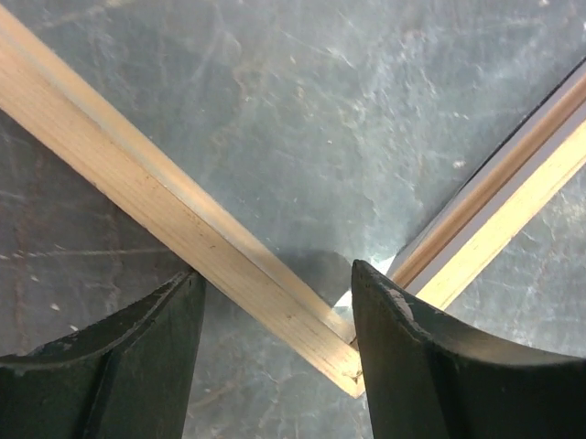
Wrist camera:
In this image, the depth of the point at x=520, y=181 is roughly 6.3 in.
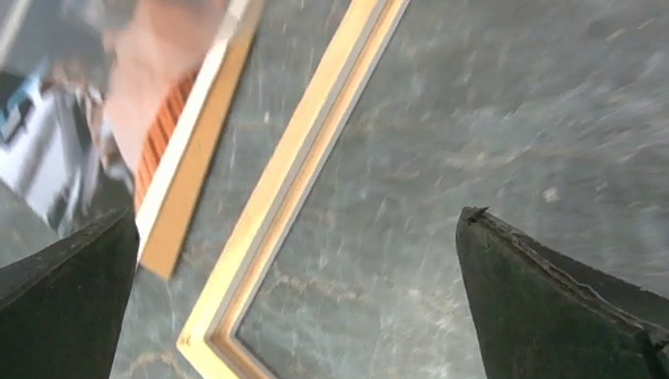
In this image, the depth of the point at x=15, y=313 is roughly 3.4 in.
